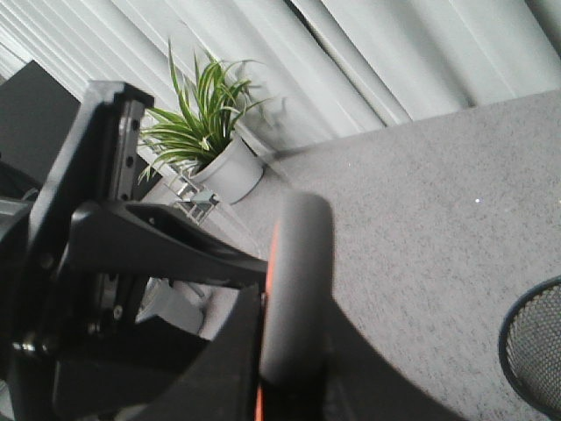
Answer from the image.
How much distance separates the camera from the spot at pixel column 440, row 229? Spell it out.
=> five hundred twenty-six millimetres
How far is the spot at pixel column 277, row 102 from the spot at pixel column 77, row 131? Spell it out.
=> eight hundred ninety-seven millimetres
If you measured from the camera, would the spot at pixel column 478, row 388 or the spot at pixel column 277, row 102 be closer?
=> the spot at pixel column 478, row 388
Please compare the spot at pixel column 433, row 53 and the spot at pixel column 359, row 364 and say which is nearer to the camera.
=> the spot at pixel column 359, row 364
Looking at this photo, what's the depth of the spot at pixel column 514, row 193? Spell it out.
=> four hundred eighty-five millimetres
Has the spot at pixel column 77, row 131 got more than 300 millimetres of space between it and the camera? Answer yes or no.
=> no
